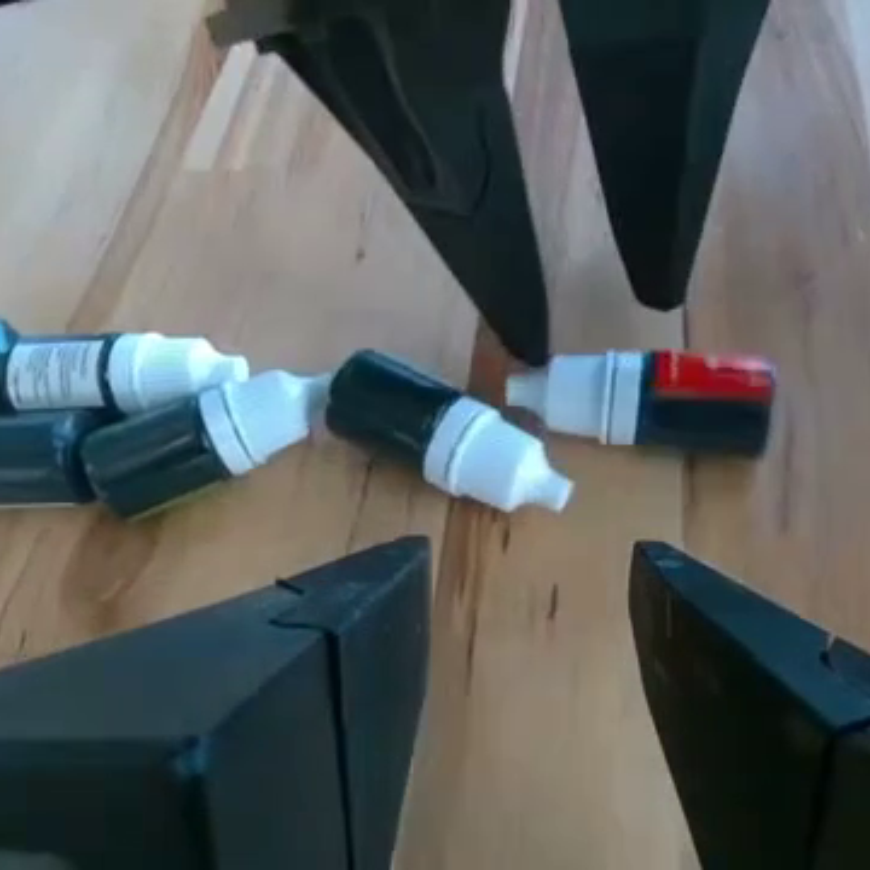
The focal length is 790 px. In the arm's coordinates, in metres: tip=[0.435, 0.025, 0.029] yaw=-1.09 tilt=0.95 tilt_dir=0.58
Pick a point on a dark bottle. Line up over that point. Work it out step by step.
Dark bottle: at (426, 424)
Spot straight below the gripper: (553, 654)
Offset right in the picture ≈ -0.020 m
Offset up in the picture ≈ 0.039 m
Picture right, in the arm's axes = (cos(yaw), sin(yaw)) = (cos(-1.09), sin(-1.09)) = (0.462, -0.887)
Picture up, in the arm's axes = (-sin(yaw), cos(yaw)) = (0.887, 0.462)
Move = offset right × picture right + offset up × picture up = -0.020 × (0.462, -0.887) + 0.039 × (0.887, 0.462) = (0.025, 0.036) m
New position = tip + move = (0.435, 0.025) + (0.025, 0.036) = (0.460, 0.061) m
Length of the move = √(0.025² + 0.036²) = 0.044 m
Lined up already (within 0.02 m)? 0.044 ≥ 0.02, so no
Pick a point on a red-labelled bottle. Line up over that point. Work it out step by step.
Red-labelled bottle: at (670, 399)
Spot straight below the gripper: (553, 654)
Offset right in the picture ≈ 0.024 m
Offset up in the picture ≈ 0.043 m
Picture right, in the arm's axes = (cos(yaw), sin(yaw)) = (cos(-1.09), sin(-1.09)) = (0.462, -0.887)
Picture up, in the arm's axes = (-sin(yaw), cos(yaw)) = (0.887, 0.462)
Move = offset right × picture right + offset up × picture up = 0.024 × (0.462, -0.887) + 0.043 × (0.887, 0.462) = (0.049, -0.001) m
New position = tip + move = (0.435, 0.025) + (0.049, -0.001) = (0.484, 0.024) m
Length of the move = √(0.049² + (-0.001)²) = 0.049 m
Lined up already (within 0.02 m)? 0.049 ≥ 0.02, so no
